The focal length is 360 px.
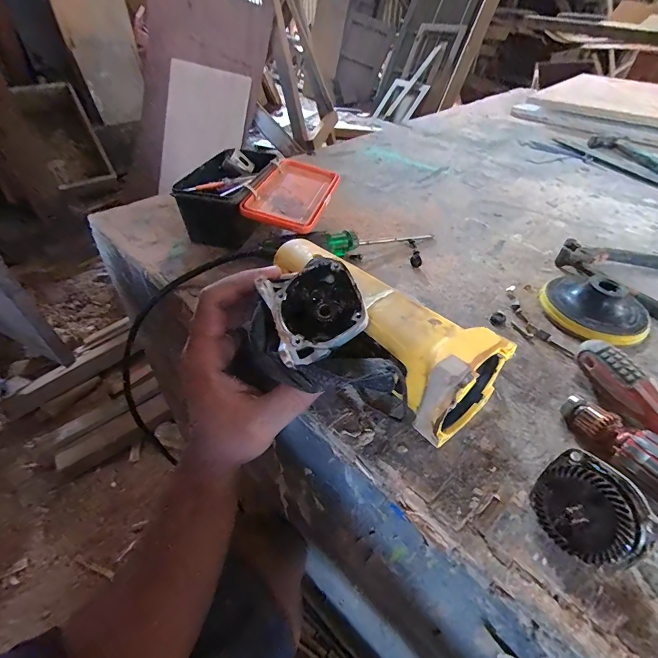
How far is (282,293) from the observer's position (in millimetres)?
235

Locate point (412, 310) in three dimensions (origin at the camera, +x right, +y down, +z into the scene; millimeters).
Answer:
(58, -13, 249)

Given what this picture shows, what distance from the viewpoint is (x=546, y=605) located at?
0.590 ft

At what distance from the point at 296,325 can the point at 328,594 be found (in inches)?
19.49

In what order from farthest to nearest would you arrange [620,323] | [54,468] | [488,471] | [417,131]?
[54,468], [417,131], [620,323], [488,471]

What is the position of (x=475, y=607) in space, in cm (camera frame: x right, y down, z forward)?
(8.8, 16.7, 21.4)

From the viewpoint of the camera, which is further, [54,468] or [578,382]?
[54,468]

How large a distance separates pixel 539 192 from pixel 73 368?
4.219ft

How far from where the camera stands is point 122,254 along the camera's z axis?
39.4cm

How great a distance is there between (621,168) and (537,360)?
59.3 centimetres

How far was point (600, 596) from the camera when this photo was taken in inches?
7.17

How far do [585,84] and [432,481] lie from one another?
134.3 cm

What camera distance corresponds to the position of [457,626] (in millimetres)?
247

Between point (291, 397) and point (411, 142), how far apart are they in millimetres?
675

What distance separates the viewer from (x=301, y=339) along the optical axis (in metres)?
0.226

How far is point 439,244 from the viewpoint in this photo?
431mm

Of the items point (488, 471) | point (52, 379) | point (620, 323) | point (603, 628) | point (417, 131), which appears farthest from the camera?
point (52, 379)

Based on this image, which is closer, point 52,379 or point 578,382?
point 578,382

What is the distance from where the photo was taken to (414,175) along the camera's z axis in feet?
1.973

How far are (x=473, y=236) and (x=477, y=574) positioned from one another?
1.230 feet

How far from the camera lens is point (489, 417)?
25.9 centimetres

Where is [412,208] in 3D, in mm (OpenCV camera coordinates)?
(118, -172, 508)
